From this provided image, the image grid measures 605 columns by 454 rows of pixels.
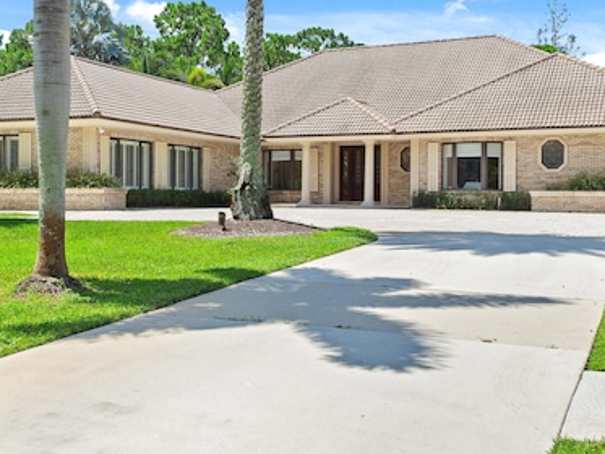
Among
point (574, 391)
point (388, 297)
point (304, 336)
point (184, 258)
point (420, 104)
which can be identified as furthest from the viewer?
point (420, 104)

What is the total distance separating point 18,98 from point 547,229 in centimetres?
2152

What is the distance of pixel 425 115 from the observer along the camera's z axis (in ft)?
98.6

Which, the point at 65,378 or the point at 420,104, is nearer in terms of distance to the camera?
the point at 65,378

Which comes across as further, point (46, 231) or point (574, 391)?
point (46, 231)

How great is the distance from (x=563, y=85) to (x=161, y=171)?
1652cm

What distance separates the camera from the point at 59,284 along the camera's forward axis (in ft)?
29.8

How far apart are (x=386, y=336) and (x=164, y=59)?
2350 inches

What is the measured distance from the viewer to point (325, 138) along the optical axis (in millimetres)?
30889

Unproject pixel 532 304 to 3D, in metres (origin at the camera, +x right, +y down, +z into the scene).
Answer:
(2.52, 0.84, 8.46)

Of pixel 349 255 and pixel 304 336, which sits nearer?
pixel 304 336

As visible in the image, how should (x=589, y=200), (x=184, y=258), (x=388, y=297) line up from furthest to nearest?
(x=589, y=200), (x=184, y=258), (x=388, y=297)

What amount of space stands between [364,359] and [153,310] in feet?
9.76

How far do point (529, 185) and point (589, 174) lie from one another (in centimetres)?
214

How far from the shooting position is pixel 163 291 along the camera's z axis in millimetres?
9120

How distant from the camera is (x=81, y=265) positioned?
37.9ft

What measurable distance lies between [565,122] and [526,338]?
21.9 m

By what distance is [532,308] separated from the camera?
26.9 ft

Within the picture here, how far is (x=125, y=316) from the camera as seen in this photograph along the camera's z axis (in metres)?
7.75

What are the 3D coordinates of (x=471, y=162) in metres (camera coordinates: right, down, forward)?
(6.50, -2.49, 29.35)

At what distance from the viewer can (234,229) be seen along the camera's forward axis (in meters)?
16.5

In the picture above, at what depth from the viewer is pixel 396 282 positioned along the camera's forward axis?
9883 millimetres

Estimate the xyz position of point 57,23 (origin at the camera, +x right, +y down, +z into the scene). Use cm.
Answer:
(-303, -252, 908)
